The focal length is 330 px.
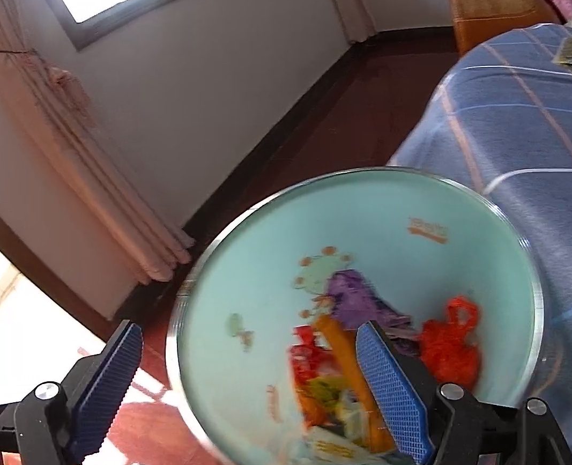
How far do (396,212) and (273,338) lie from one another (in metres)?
0.154

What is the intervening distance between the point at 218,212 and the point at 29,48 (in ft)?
3.172

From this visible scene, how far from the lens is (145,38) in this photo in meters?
0.958

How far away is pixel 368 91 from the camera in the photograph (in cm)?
181.7

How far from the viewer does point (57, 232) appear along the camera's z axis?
2.616 feet

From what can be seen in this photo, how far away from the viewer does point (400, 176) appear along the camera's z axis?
9.12 inches

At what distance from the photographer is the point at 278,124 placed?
1621 mm

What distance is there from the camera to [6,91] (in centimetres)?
56.2

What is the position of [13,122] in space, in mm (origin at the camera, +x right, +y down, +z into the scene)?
(-718, -307, 626)

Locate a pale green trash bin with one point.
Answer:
(249, 273)

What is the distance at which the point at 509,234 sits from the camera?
0.161m

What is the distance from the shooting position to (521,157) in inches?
6.97

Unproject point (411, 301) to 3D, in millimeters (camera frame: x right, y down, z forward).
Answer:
(129, 69, 315)

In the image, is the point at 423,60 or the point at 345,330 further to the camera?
the point at 423,60

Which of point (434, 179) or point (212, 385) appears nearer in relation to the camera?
point (212, 385)

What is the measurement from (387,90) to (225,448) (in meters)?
1.963

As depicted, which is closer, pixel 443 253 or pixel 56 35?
pixel 443 253

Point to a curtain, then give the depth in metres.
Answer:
(34,74), 0.586 metres

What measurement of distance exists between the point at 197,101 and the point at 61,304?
2.950 ft
